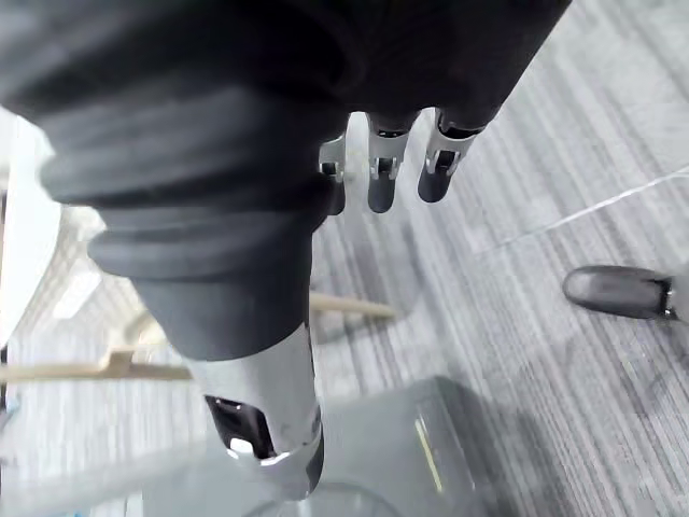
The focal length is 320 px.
When you look at this photo, can you tell me which of the two, the point at (x=519, y=134) or the point at (x=617, y=251), is positioned farther away from the camera that took it?
The point at (x=519, y=134)
How far is the floor at (x=561, y=161) from where the picture was taken? A rough figure will do.
55 cm
Tell me the distance from the viewpoint to the point at (x=676, y=441). A rough figure will do.
43 cm
Which is farther away in this picture, the point at (x=280, y=379) or the point at (x=567, y=134)?
The point at (x=567, y=134)
Which is nearest the camera out of the point at (x=183, y=389) and the point at (x=591, y=364)?
The point at (x=591, y=364)
What's the distance between the point at (x=567, y=134) and the floor at (x=561, y=161)? A rough figure will do.
5 cm
Now find how far the point at (x=519, y=134) is from the point at (x=280, y=379). A rough figure will do.
69 cm
